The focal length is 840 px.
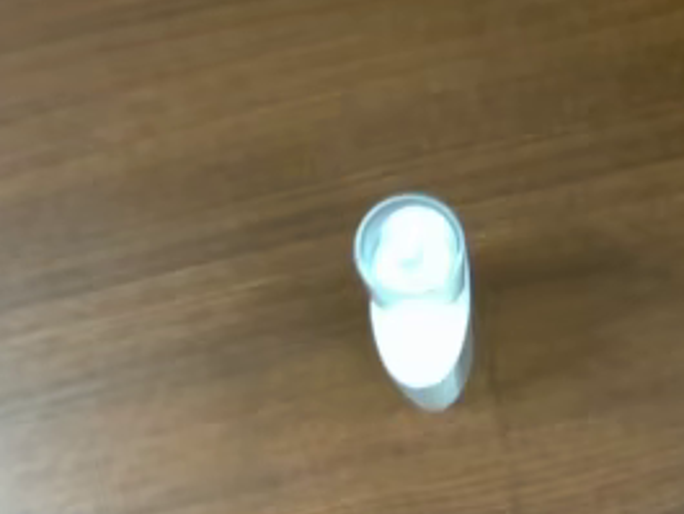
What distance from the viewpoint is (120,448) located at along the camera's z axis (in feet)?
1.20

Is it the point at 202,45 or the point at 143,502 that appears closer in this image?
the point at 143,502

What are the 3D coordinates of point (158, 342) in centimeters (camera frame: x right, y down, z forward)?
(-7.9, 3.7, 37.5)

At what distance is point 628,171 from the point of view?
36.5cm

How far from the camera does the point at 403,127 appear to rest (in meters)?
0.39

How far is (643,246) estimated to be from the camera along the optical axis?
35.4 centimetres

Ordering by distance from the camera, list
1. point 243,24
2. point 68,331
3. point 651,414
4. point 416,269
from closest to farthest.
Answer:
point 416,269, point 651,414, point 68,331, point 243,24

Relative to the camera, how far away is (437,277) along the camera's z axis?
0.773 ft

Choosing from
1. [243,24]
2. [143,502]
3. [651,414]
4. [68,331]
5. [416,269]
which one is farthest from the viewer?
[243,24]

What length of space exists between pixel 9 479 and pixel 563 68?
0.998 ft

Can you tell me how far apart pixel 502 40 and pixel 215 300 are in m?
0.18

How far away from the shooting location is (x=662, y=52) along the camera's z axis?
0.38 metres

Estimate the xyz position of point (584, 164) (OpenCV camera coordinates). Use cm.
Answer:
(11.0, -4.2, 36.9)

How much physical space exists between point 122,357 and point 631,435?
0.22m

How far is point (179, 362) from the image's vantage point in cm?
37.2

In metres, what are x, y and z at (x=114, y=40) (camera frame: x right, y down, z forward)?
(-0.112, -0.108, 0.423)

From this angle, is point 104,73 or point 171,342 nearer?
point 171,342

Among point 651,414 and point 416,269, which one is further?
point 651,414

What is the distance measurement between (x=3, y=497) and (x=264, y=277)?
0.14 m

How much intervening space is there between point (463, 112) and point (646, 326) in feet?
0.42

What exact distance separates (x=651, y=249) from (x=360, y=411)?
143 mm

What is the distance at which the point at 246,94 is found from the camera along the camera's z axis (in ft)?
1.32

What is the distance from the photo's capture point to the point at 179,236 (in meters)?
0.39
